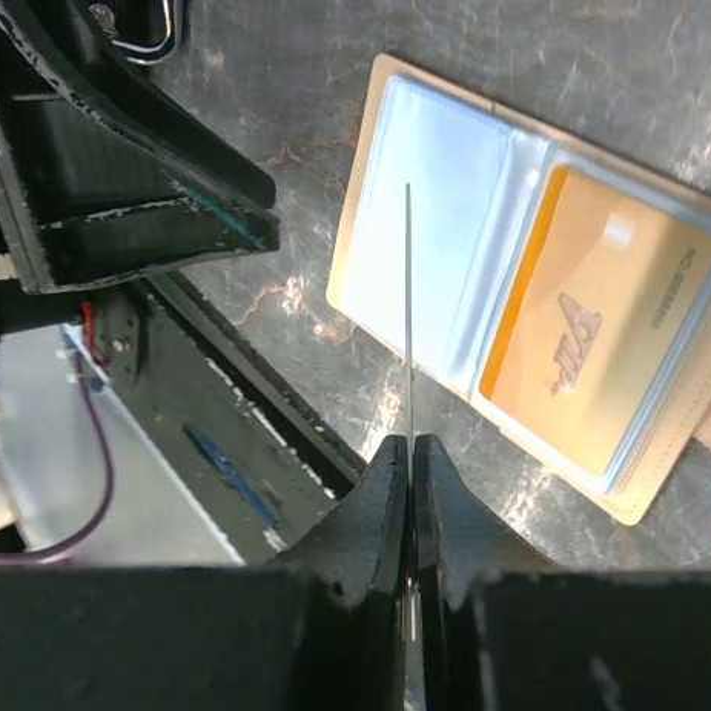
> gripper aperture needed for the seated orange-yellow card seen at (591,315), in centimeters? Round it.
About 5 cm across.
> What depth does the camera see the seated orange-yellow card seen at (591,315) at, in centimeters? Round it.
The camera is 20 cm from the seated orange-yellow card seen at (591,315).
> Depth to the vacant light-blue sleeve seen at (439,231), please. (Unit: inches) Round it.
Roughly 9 in from the viewpoint.
